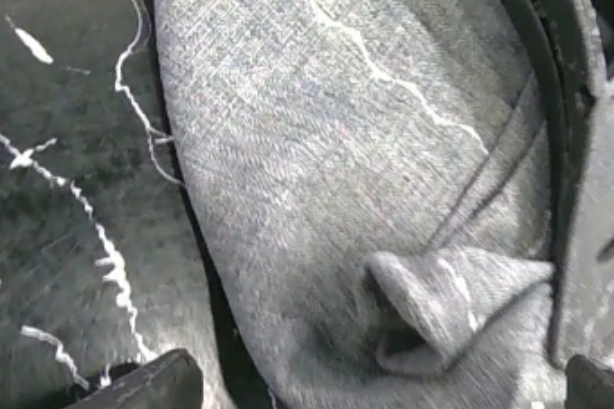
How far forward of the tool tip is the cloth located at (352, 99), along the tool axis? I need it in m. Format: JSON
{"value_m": 0.088}

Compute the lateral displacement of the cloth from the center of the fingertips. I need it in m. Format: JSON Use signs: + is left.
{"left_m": 0.012}

